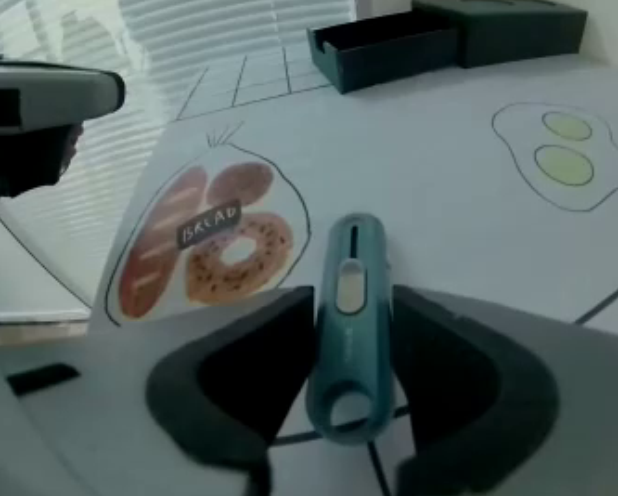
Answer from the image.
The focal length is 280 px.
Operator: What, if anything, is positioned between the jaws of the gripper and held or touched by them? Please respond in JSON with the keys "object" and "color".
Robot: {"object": "handheld tool with a slider and a round hole at one end", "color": "teal"}
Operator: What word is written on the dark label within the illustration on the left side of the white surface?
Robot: The word "BREAD"
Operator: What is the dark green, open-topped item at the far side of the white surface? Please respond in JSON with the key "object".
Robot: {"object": "box"}
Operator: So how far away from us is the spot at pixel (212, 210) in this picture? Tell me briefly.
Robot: Depth: 196 mm.
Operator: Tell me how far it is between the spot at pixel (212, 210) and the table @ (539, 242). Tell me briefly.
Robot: That's roughly 205 mm.
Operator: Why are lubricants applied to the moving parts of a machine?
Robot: Lubricants reduce friction and wear between the moving parts.
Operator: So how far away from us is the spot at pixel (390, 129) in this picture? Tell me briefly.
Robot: Estimated at 208 mm.
